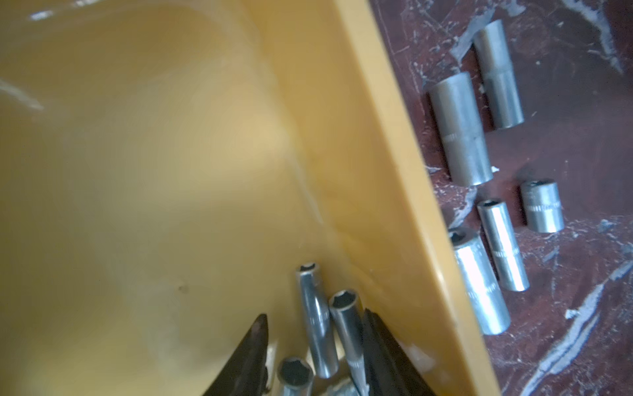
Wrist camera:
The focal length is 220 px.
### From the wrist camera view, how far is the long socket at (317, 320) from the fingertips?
0.2 centimetres

